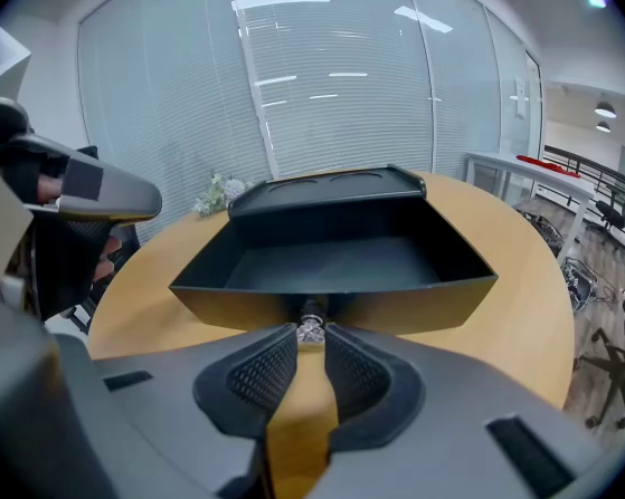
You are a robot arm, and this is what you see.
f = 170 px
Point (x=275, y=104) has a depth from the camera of 24.6 in.
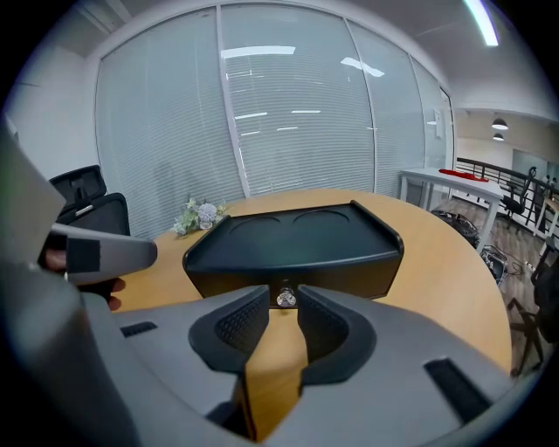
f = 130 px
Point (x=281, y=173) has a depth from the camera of 31.0 in.
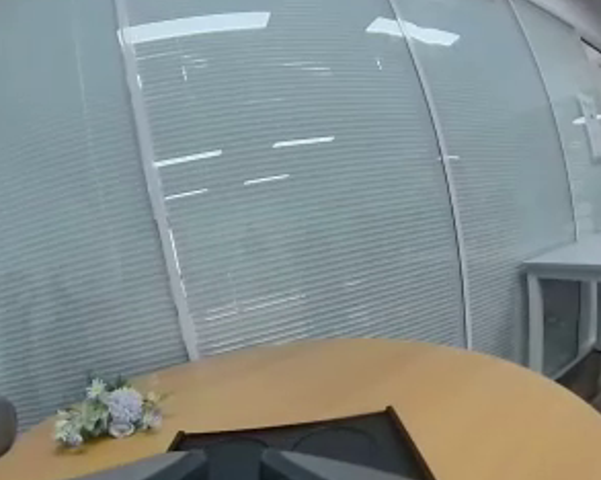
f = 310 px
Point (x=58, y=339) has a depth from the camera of 26.4 in.
